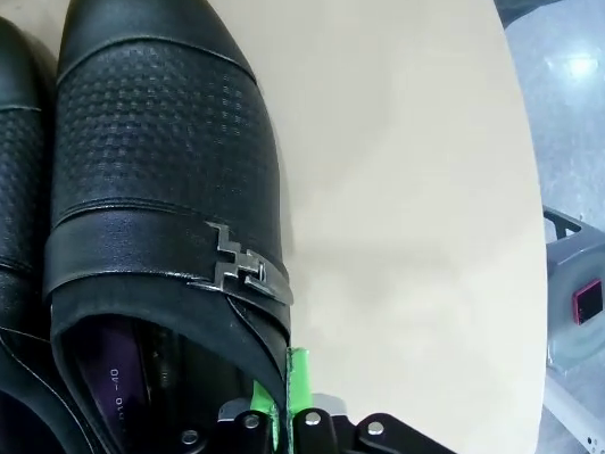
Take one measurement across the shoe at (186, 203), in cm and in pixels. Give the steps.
Physical span ≈ 8.1 cm
Opposite edges: (52, 217), (278, 194)
Span in pixels = √((278 − 52)² + (217 − 194)²) = 227 px
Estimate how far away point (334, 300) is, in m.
0.20
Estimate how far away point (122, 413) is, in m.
0.13
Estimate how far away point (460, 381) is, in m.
0.21
